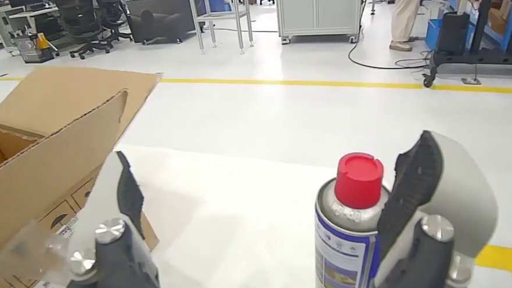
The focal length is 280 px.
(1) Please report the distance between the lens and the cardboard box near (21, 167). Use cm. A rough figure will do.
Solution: Looks like 17cm.
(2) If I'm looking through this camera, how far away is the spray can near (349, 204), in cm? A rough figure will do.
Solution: The spray can near (349, 204) sits about 20cm away.
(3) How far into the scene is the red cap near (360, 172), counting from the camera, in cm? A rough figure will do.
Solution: I'd estimate 20cm.
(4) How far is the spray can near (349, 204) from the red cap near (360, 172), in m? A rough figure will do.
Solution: About 0.03m, straight-line.
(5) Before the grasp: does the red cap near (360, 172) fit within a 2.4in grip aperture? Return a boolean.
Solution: True
